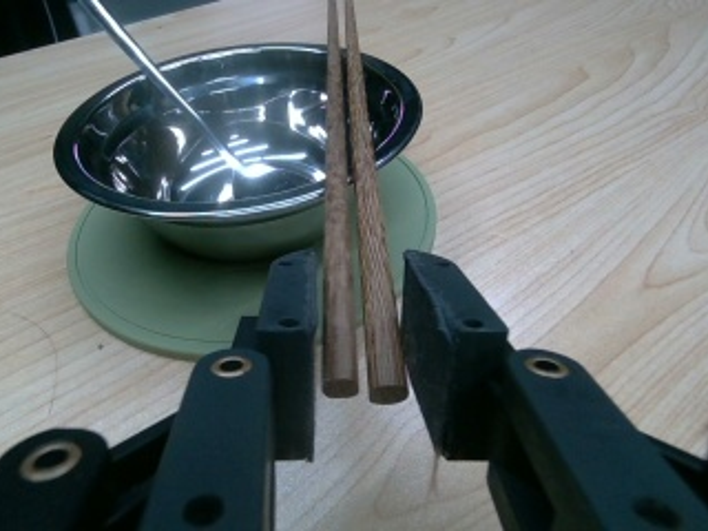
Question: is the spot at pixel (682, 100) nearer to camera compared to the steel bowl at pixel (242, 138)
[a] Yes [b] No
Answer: b

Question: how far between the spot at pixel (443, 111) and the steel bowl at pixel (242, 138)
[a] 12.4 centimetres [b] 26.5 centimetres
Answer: a

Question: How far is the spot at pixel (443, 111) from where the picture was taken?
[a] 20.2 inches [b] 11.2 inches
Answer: b

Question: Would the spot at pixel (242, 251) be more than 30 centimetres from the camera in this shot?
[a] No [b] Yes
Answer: a

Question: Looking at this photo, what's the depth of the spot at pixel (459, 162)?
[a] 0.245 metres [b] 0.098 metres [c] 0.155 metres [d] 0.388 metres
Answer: a

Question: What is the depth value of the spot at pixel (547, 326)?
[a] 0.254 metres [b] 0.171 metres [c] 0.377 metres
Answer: b

